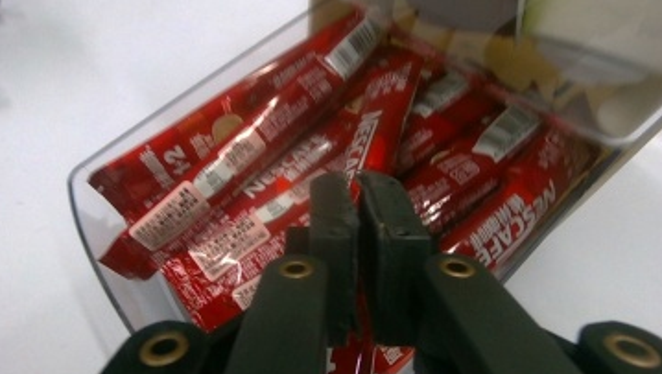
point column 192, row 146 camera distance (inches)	5.8
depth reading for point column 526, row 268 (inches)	7.9
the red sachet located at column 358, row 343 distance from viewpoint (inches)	3.3
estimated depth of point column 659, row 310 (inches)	7.6
